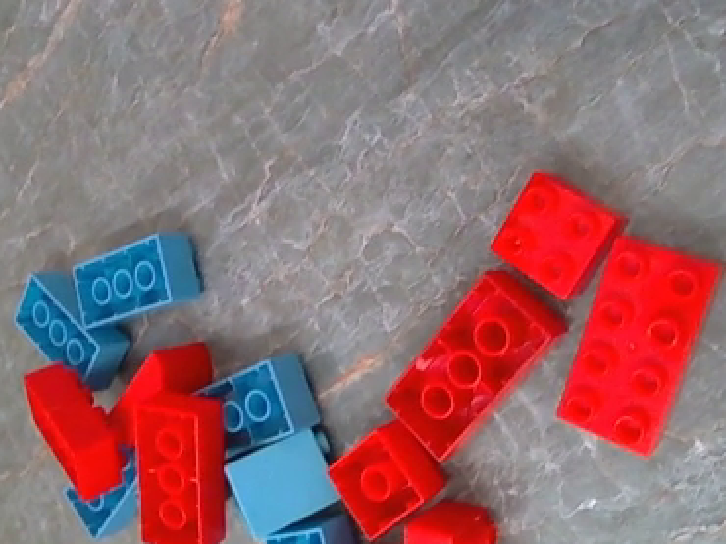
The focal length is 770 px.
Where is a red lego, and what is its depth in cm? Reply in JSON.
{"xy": [652, 301], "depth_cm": 23.5}
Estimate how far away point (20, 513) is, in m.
0.453
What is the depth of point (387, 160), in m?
0.306
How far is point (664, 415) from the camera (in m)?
0.235
